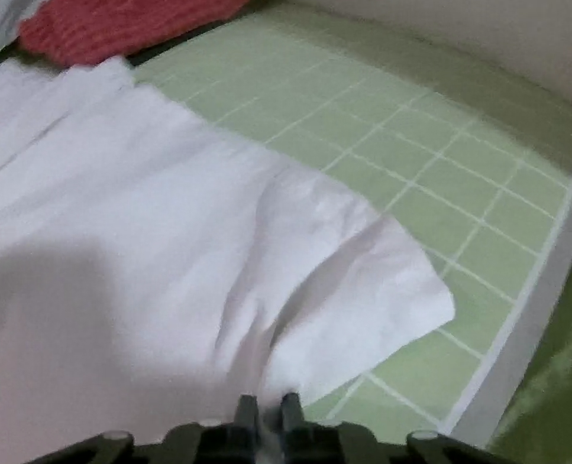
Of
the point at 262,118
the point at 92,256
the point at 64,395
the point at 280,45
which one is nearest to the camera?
the point at 64,395

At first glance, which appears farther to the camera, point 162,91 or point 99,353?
point 162,91

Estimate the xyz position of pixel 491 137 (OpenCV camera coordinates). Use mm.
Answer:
(141, -69, 277)

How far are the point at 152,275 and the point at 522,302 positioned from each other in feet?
0.596

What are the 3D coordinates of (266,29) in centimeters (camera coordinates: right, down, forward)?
(-1.9, -21.4, 43.0)

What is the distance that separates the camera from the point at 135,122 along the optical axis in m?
0.309

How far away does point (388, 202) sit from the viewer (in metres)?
0.236

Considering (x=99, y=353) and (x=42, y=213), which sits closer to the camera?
(x=99, y=353)

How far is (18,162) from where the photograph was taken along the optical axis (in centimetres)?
29.6

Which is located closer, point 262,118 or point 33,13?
point 262,118

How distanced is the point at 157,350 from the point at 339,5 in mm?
427

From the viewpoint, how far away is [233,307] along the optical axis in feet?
0.631

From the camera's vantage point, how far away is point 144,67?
1.272 feet

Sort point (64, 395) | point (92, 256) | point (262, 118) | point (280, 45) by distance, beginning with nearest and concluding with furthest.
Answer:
point (64, 395) → point (92, 256) → point (262, 118) → point (280, 45)

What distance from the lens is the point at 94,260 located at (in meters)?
0.220

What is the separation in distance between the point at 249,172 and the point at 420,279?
12.3 centimetres

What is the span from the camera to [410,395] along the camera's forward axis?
16.2cm

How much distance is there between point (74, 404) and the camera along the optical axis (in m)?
0.165

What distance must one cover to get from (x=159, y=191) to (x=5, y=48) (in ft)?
1.254

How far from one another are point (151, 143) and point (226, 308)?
14.9 centimetres

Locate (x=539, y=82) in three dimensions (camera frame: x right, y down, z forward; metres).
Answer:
(0.229, -0.144, 0.338)

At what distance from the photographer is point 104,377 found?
0.174m

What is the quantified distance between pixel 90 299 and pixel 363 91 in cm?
24.2
